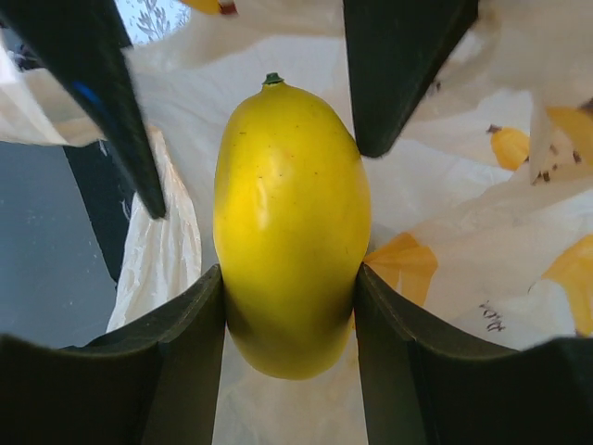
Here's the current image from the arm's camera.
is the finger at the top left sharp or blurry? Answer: blurry towards its tip
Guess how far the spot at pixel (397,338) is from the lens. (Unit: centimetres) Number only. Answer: 8.6
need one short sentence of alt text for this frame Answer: A gripper's dark fingers surround a shiny yellow oval fruit in front of a pale printed plastic bag.
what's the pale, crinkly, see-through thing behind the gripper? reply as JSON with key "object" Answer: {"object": "plastic bag"}
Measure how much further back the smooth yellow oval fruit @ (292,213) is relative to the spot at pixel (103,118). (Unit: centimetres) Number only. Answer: 3.8
